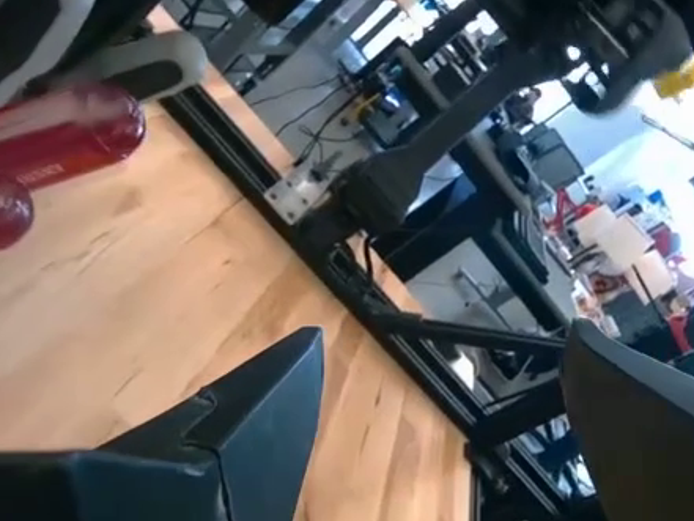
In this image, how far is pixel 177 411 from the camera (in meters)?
0.070

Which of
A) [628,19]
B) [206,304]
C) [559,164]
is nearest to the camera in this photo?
[628,19]

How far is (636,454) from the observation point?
7.3 centimetres

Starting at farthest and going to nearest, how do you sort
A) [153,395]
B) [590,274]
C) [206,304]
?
[590,274] → [206,304] → [153,395]

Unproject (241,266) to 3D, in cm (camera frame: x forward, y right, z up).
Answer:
(54.7, -10.9, -0.7)

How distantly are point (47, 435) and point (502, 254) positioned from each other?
96.1 centimetres

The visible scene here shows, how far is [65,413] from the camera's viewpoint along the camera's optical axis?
1.094ft

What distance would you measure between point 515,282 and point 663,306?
1802 mm

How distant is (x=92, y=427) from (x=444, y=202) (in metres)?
0.982

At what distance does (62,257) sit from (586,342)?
0.397 m

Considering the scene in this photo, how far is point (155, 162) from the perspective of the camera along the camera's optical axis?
53.7cm

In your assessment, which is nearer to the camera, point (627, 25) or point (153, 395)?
point (627, 25)

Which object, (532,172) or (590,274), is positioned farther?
(590,274)

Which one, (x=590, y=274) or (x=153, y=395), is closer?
(x=153, y=395)

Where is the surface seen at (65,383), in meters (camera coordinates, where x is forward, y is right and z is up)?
(0.344, -0.181, -0.079)

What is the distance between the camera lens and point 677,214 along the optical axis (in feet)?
12.988

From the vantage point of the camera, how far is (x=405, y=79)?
1048 mm

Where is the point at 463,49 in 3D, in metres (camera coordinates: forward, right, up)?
(1.099, 0.257, 0.464)

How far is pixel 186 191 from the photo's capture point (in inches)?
21.65

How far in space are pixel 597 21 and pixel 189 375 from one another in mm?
371

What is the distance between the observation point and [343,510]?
18.00 inches

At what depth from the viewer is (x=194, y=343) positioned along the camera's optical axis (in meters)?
0.442

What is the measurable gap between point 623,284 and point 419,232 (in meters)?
1.908
